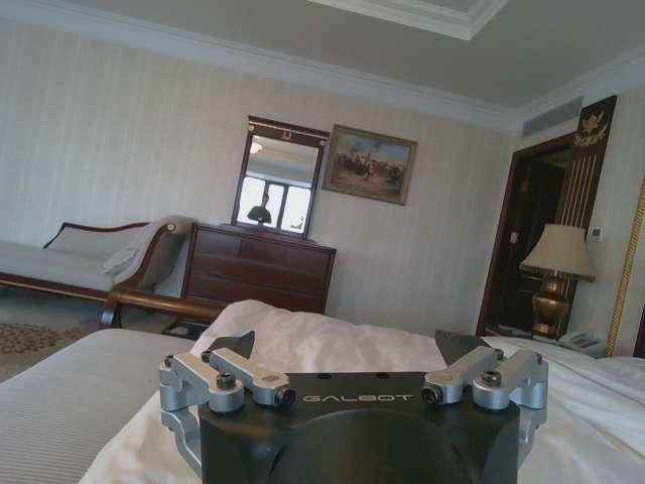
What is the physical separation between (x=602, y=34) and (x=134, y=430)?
3164mm

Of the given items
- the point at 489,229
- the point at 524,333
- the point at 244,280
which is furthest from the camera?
the point at 489,229

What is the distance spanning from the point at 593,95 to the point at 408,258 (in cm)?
191.0

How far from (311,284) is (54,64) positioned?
2.901 meters

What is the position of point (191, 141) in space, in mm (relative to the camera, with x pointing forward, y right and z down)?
(3530, -1182, -943)

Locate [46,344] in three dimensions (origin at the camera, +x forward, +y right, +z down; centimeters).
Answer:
(236.6, -166.9, 58.1)

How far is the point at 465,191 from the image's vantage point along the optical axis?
3815 mm

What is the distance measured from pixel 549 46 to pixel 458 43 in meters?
0.599

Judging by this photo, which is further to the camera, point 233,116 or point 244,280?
point 233,116

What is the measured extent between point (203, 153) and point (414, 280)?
7.470 feet

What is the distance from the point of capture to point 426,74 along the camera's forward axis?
338.4 centimetres

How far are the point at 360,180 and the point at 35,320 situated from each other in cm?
275.6

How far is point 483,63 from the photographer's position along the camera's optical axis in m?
3.032

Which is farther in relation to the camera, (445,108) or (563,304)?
(445,108)

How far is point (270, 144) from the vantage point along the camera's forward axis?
3.570 metres

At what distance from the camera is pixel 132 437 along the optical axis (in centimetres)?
55.4

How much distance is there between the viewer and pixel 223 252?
3138 mm

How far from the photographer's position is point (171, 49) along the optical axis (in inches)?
136.40

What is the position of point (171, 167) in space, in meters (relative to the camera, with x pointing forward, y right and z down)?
(3.524, -1.360, -0.709)

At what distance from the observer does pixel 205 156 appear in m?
3.548

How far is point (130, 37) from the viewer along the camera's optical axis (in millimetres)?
3422

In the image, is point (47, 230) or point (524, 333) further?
point (47, 230)

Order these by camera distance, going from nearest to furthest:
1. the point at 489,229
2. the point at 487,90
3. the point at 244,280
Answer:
the point at 244,280 < the point at 487,90 < the point at 489,229
